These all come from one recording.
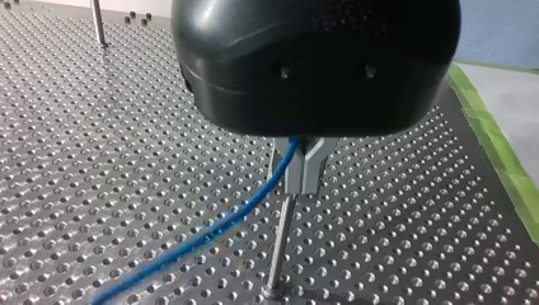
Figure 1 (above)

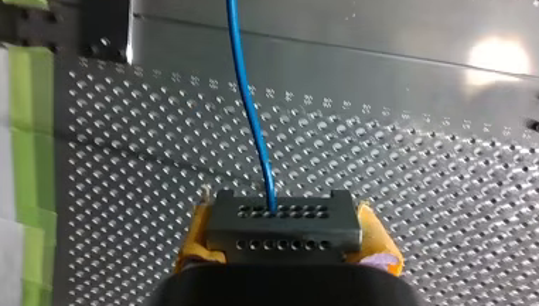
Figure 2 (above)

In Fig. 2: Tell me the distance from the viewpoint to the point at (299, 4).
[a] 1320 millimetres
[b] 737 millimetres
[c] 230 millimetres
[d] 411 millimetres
d
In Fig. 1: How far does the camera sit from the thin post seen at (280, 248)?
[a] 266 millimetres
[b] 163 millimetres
a
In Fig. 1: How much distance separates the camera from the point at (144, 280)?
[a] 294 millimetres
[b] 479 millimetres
a
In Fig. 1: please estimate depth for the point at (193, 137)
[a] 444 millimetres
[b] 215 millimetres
a
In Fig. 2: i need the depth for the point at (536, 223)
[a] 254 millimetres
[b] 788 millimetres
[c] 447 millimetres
c
